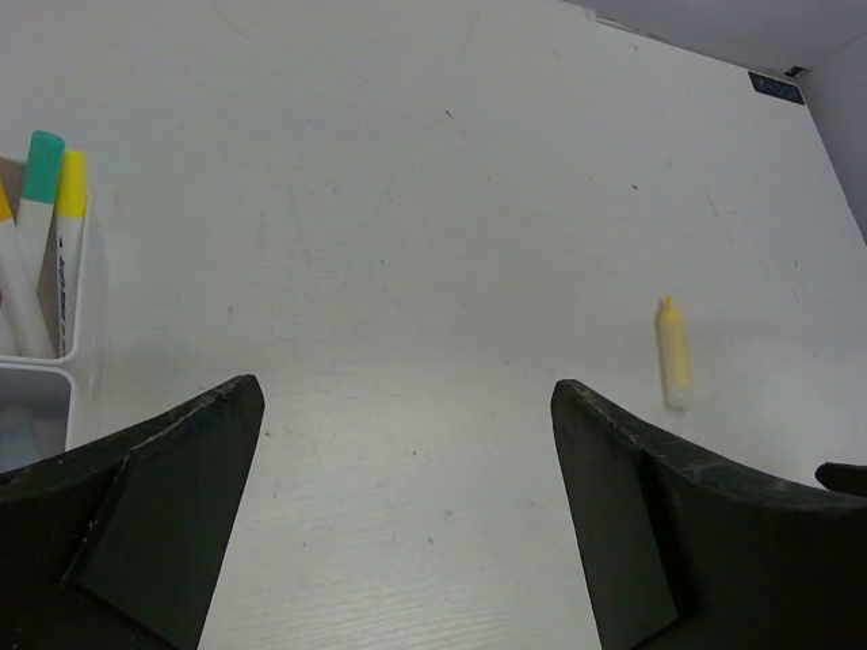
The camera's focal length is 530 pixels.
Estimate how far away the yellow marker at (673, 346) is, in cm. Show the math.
True size ≈ 10.3 cm
Edges: (668, 297), (680, 410)
Apparent size = sqrt((680 - 668)^2 + (410 - 297)^2) = 114 px
Distance from the camera = focal length * true size / apparent size = 530 * 10.3 / 114 = 47.9 cm
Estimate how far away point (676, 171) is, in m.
0.56
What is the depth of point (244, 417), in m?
0.14
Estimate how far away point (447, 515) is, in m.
0.35
